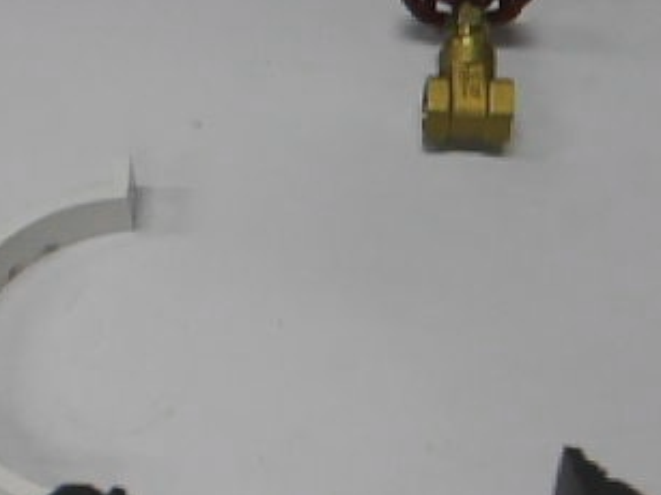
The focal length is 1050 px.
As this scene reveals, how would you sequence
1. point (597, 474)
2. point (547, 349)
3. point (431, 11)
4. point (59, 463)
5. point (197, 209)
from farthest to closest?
point (431, 11), point (197, 209), point (547, 349), point (59, 463), point (597, 474)

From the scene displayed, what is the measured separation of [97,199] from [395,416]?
132 millimetres

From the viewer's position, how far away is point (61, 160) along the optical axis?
416 millimetres

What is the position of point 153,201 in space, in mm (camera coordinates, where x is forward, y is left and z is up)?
(406, 68, 18)

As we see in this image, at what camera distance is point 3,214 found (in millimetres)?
401

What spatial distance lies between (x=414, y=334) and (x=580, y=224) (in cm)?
8.2

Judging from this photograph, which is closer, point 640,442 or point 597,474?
point 597,474

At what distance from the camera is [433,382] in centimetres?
36.5

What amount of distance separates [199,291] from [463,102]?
12.4 cm

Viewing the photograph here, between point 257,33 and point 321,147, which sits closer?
point 321,147

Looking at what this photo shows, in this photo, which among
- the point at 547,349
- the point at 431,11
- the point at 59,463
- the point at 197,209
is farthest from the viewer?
the point at 431,11

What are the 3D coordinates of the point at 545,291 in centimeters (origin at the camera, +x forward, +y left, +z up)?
(38.7, -7.9, -1.6)

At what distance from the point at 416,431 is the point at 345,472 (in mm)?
28

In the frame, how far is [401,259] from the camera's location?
393 millimetres

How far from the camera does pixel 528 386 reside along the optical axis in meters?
0.36

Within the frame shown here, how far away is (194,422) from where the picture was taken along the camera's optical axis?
0.35 metres

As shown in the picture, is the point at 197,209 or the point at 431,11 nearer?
the point at 197,209

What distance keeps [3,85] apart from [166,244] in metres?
0.10

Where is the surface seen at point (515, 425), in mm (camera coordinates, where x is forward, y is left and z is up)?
(356, -63, -60)

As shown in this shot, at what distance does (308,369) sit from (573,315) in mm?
98

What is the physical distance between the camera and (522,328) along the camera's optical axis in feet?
1.24

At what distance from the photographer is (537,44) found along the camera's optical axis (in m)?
0.46

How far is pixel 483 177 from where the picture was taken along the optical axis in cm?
41.6
